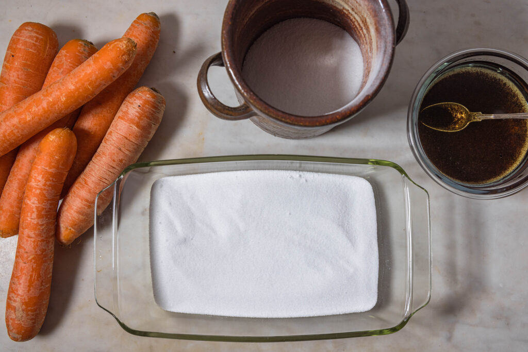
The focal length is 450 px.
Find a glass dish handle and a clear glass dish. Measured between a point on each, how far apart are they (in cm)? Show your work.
Glass dish handle: pixel (106, 255), depth ~ 38.4 cm
Clear glass dish: pixel (157, 321), depth ~ 38.5 cm
Difference in the image plane ~ 7.1 cm
Depth difference = 38.5 - 38.4 = 0.1 cm
Total distance = sqrt(difference in the image plane**2 + depth difference**2) = sqrt(7.1**2 + 0.1**2) = 7.1 cm
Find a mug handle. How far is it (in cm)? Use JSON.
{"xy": [213, 100], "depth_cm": 31.2}
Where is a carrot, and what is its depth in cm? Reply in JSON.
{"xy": [38, 236], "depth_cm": 38.0}
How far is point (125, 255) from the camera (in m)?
0.38
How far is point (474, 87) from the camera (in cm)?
38.8
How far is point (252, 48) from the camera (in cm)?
35.1
